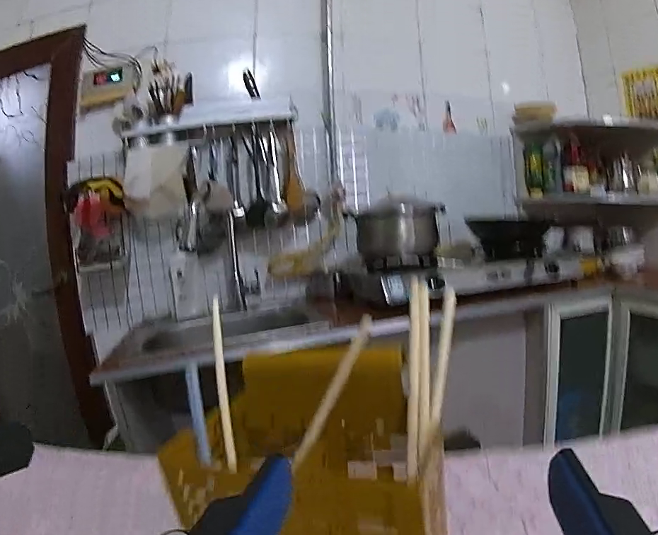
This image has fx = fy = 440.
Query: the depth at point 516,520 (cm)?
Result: The depth is 27.3 cm.
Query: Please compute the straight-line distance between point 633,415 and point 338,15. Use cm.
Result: Close to 183.8 cm.
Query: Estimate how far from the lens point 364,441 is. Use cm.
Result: Somewhere near 25.1 cm.
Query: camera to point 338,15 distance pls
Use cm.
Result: Its depth is about 151.8 cm.
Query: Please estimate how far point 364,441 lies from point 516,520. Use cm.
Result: Estimated: 15.2 cm.
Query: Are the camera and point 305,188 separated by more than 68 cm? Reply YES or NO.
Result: YES
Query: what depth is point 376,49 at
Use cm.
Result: It's about 156.9 cm away.
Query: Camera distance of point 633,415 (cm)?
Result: It's 115.4 cm away.
